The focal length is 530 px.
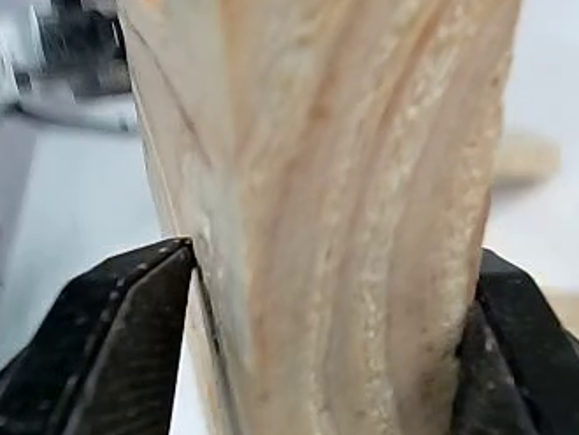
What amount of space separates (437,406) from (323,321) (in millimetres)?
23

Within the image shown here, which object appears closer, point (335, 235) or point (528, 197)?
point (335, 235)

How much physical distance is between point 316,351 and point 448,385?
20mm

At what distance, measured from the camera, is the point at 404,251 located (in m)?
0.065

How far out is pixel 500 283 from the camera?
0.073m

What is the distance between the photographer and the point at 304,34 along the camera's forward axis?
0.058 metres

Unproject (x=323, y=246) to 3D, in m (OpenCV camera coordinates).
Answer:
(0.004, 0.003, 0.064)

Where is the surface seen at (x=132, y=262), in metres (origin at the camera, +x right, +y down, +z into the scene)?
(-0.024, 0.007, 0.080)

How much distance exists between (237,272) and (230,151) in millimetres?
15

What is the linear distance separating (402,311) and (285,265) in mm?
17

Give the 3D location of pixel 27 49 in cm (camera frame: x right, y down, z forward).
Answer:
(-16.4, -10.5, 33.8)

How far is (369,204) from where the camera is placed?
63 millimetres

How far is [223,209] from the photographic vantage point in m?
0.067

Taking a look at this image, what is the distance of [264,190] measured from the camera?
6.1 cm

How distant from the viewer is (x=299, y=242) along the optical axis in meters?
0.063

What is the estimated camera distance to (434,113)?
0.062m

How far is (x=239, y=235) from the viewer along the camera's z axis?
63 millimetres

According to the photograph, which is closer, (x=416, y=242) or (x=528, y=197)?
(x=416, y=242)

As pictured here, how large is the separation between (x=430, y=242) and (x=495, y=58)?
0.022 m
